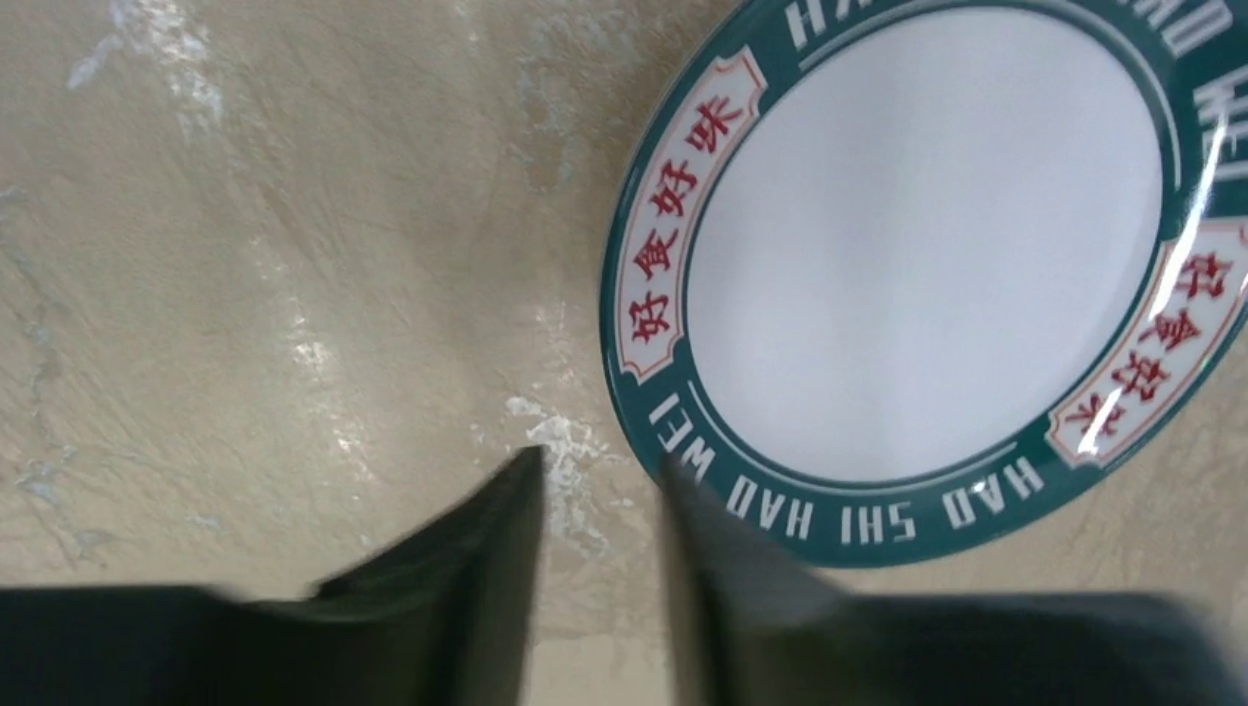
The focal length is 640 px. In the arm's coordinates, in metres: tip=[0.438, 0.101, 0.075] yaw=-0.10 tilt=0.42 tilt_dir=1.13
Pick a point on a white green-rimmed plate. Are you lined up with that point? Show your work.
White green-rimmed plate: pixel (924, 268)
Where the gripper would land: (579, 349)
Error right in the picture ≈ 0.104 m
Error up in the picture ≈ 0.028 m
Picture right, in the arm's axes = (cos(yaw), sin(yaw)) = (cos(-0.10), sin(-0.10)) = (0.995, -0.100)
Picture up, in the arm's axes = (-sin(yaw), cos(yaw)) = (0.100, 0.995)
Move = error right * picture right + error up * picture up = 0.104 * (0.995, -0.100) + 0.028 * (0.100, 0.995) = (0.106, 0.017) m
Goal = tip + move = (0.438, 0.101) + (0.106, 0.017) = (0.544, 0.118) m
Length of the move = sqrt(0.106^2 + 0.017^2) = 0.107 m
Lined up (within 0.02 m)? 0.107 >= 0.02, so no
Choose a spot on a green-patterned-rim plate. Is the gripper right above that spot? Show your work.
Green-patterned-rim plate: pixel (907, 521)
Where the gripper would land: (579, 349)
Error right in the picture ≈ 0.111 m
Error up in the picture ≈ -0.061 m
Picture right, in the arm's axes = (cos(yaw), sin(yaw)) = (cos(-0.10), sin(-0.10)) = (0.995, -0.100)
Picture up, in the arm's axes = (-sin(yaw), cos(yaw)) = (0.100, 0.995)
Move = error right * picture right + error up * picture up = 0.111 * (0.995, -0.100) + (-0.061) * (0.100, 0.995) = (0.104, -0.072) m
Goal = tip + move = (0.438, 0.101) + (0.104, -0.072) = (0.542, 0.029) m
Length of the move = sqrt(0.104^2 + (-0.072)^2) = 0.126 m
Lined up (within 0.02 m)? 0.126 >= 0.02, so no
